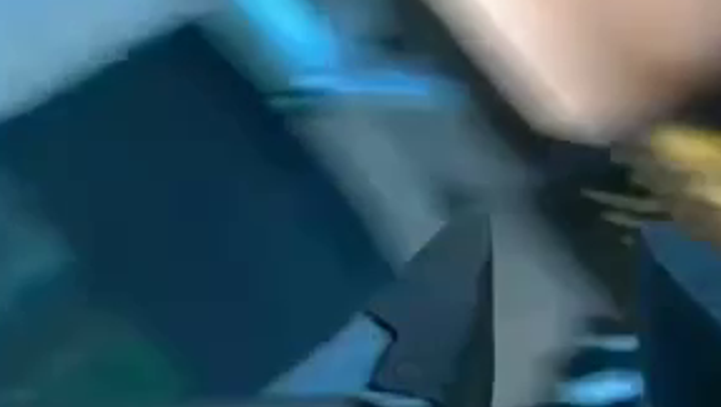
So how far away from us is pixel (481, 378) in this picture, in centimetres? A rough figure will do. about 8 cm
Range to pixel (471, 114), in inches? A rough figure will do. about 9 in
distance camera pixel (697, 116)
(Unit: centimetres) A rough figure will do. about 18 cm
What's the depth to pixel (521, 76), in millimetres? about 212 mm
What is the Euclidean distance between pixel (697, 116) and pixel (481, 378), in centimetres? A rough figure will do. about 12 cm
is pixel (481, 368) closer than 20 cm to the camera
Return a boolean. true
